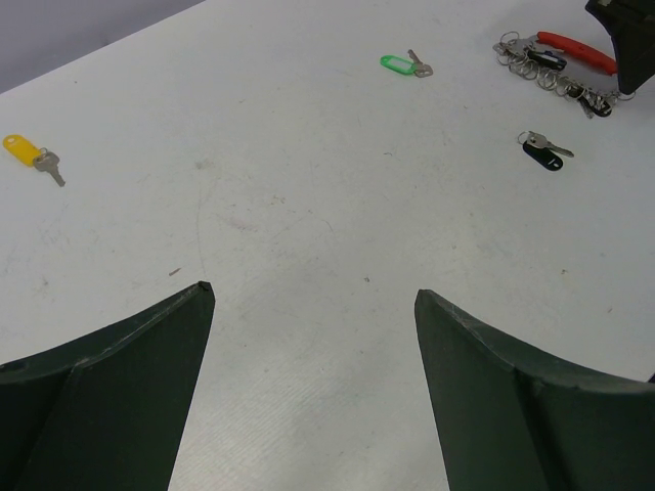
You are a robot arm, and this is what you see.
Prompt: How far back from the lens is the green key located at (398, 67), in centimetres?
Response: It's 50.9 centimetres away.

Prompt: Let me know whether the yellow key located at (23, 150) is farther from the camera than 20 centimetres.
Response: yes

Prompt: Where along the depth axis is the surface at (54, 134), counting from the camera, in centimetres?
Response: Roughly 46.9 centimetres from the viewpoint.

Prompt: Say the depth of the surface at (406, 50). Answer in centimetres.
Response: It's roughly 52.7 centimetres from the lens.

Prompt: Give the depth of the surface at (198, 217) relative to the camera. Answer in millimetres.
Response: Roughly 416 millimetres from the viewpoint.

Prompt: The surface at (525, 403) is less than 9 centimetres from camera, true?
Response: yes

